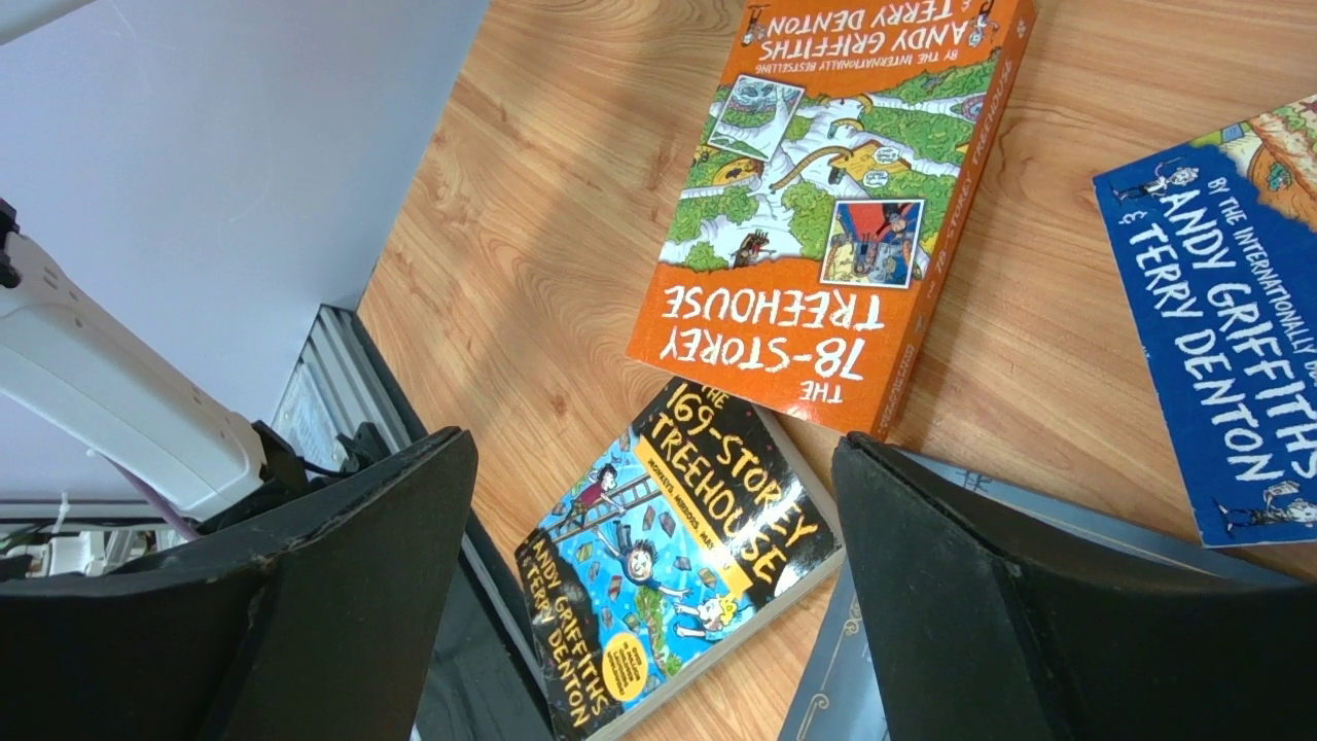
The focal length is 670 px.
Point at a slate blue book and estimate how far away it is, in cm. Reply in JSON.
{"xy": [834, 713], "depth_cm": 26.7}
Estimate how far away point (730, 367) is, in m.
0.308
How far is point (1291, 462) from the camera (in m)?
0.185
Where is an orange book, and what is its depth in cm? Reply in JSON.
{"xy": [839, 157], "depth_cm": 29.7}
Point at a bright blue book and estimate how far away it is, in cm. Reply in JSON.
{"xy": [1209, 207], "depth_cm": 21.1}
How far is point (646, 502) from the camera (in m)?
0.359
